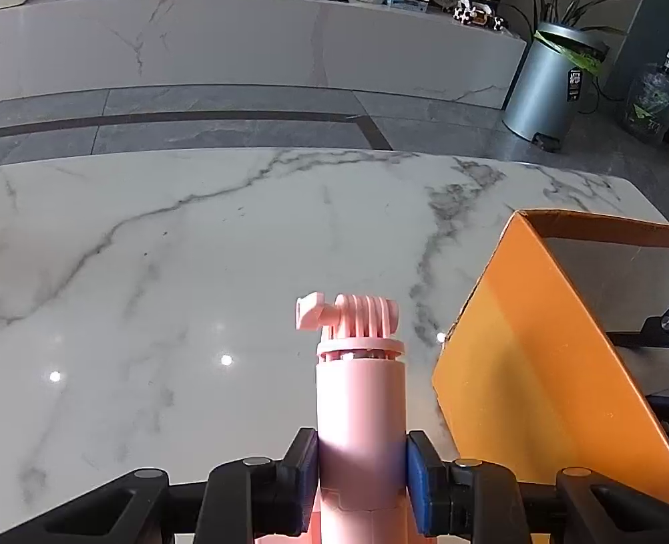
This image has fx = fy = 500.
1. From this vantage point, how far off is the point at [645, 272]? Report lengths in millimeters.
243 mm
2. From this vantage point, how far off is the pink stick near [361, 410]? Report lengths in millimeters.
134 mm
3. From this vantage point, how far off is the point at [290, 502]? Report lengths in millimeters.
97 mm
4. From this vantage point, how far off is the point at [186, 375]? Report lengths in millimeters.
239 mm
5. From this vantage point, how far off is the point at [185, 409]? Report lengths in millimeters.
225 mm
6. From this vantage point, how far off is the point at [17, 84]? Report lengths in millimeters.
1221 mm
